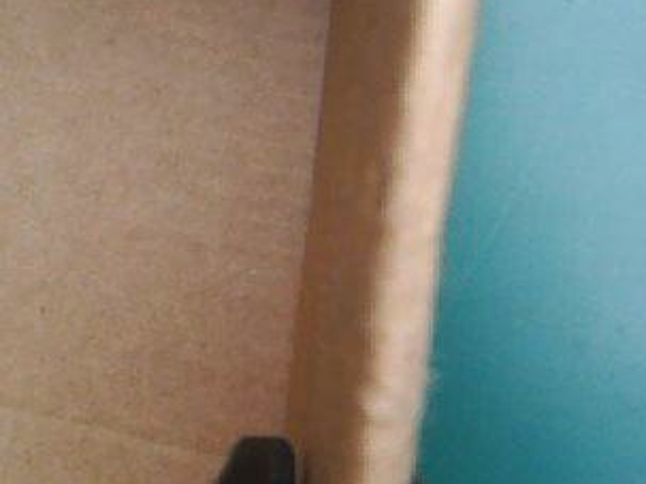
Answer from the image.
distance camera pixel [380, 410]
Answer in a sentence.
It's about 8.2 cm away.
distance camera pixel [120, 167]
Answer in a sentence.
It's about 17.5 cm away.
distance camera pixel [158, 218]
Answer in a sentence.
It's about 17.5 cm away.
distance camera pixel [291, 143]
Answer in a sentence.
It's about 17.1 cm away.
